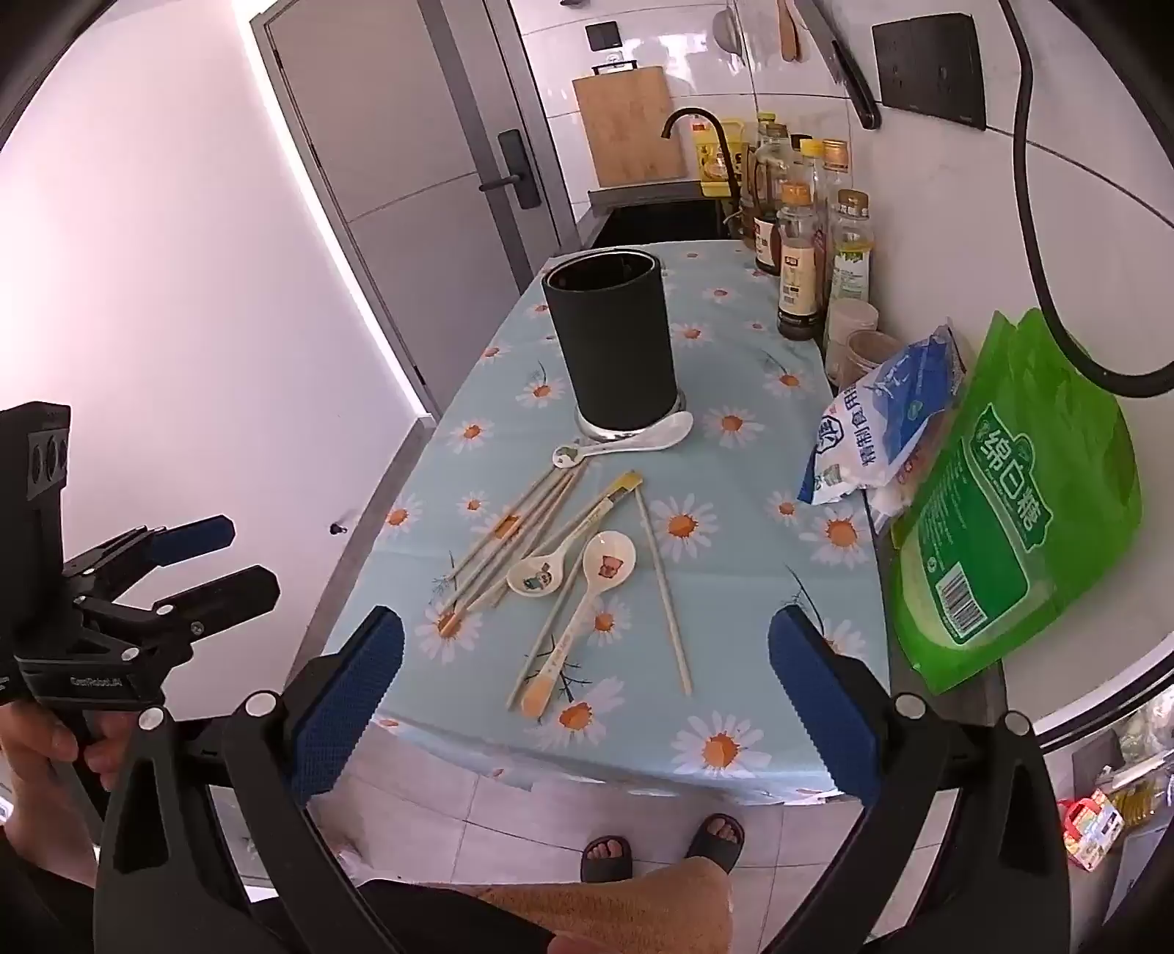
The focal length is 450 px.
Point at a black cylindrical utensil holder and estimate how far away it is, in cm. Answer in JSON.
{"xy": [615, 342], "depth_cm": 37.1}
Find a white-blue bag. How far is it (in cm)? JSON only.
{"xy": [881, 434], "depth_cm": 30.1}
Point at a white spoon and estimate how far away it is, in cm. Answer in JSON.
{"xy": [629, 442], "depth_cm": 43.5}
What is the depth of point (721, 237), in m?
1.099
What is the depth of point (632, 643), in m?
0.309
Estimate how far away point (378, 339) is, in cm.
175.3
